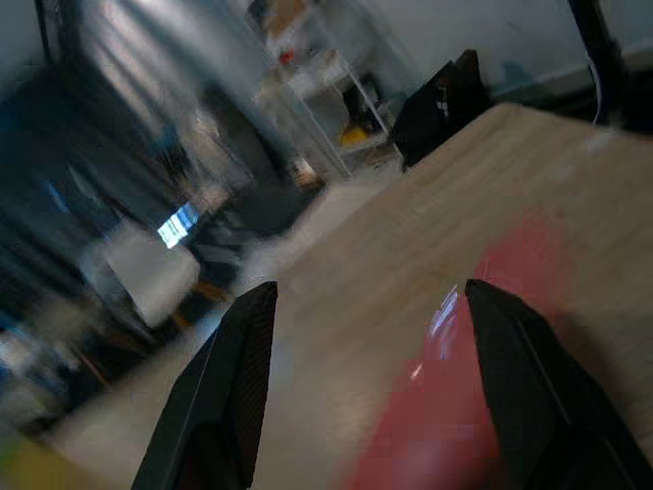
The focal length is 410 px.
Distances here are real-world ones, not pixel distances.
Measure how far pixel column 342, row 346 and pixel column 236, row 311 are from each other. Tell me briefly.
roughly 36.0cm
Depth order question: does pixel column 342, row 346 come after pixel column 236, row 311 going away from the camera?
Yes.
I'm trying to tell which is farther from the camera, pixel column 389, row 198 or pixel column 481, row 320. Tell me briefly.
Pixel column 389, row 198 lies farther out.
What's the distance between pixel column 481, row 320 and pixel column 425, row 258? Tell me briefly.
Estimated: 35.4cm.
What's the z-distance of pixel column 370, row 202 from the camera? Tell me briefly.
60.8cm.
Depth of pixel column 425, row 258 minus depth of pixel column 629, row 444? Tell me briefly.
About 38.2cm further away.
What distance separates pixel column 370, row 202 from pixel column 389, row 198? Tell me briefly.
I get 3.5cm.
